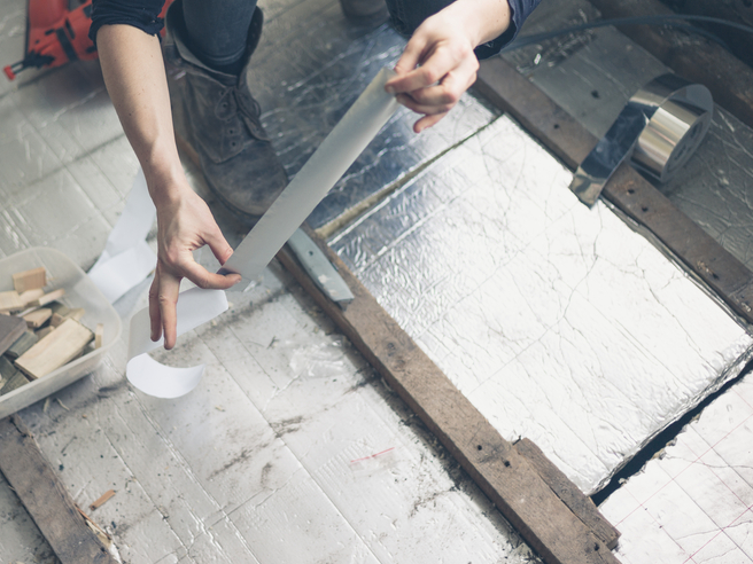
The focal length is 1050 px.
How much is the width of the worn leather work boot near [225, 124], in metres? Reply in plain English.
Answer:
A grasp on the worn leather work boot near [225, 124] requires a jaw opening of about 0.09 metres.
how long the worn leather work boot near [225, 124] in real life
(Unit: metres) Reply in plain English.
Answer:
In real life, the worn leather work boot near [225, 124] is about 0.29 metres long.
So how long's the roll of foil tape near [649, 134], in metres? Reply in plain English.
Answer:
In real life, the roll of foil tape near [649, 134] is about 0.21 metres long.
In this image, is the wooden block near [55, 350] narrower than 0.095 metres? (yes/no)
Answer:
yes
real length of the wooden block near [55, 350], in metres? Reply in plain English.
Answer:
The real-world length of the wooden block near [55, 350] comes to approximately 0.09 metres.
